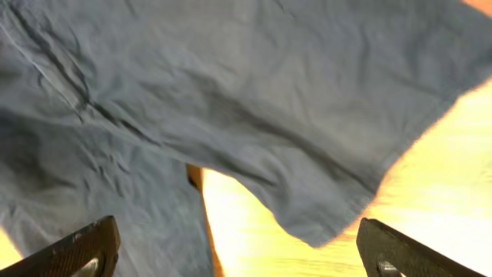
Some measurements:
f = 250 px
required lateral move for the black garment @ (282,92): right
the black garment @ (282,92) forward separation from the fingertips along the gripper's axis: 16.1 cm
